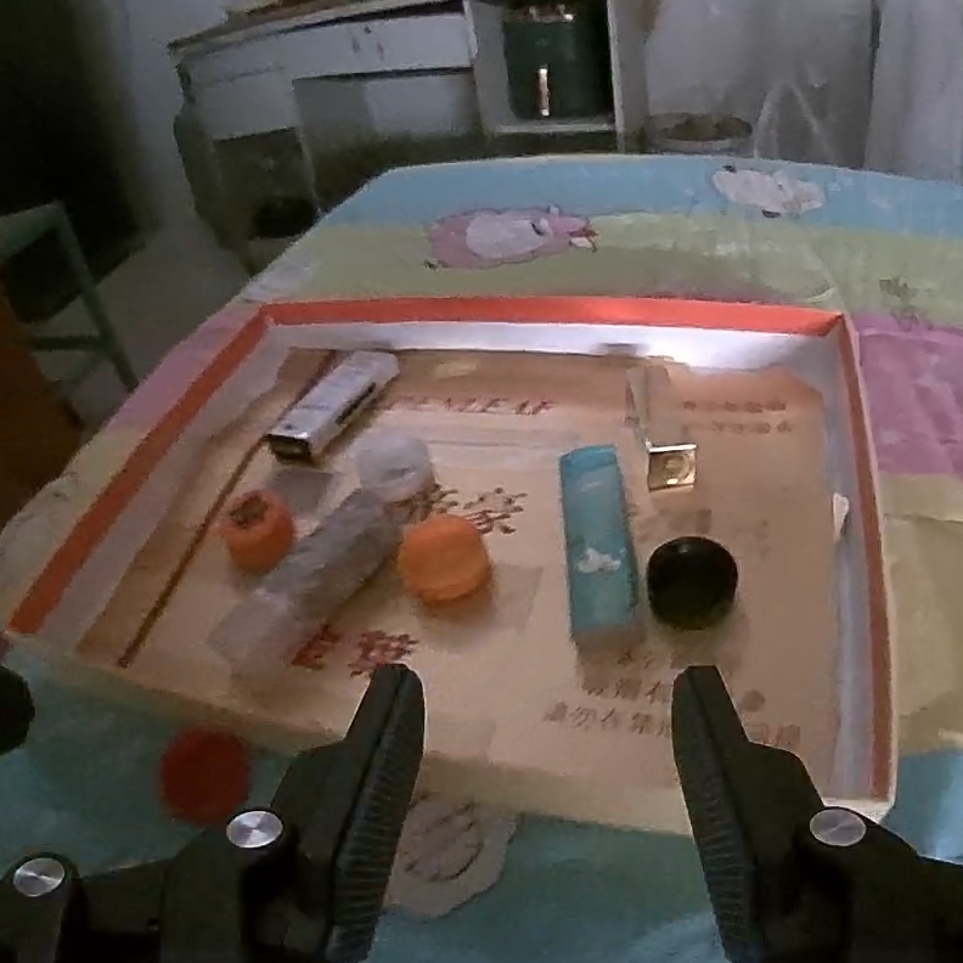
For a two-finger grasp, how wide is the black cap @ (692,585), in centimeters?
3.0 centimeters
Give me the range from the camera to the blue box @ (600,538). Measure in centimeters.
25.5 centimeters
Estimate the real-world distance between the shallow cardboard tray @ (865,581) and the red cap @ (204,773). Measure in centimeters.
21.9 centimeters
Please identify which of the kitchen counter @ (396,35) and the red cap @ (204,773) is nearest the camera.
The red cap
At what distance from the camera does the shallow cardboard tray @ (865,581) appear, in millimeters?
226 millimeters
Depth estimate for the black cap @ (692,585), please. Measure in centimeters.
23.8 centimeters
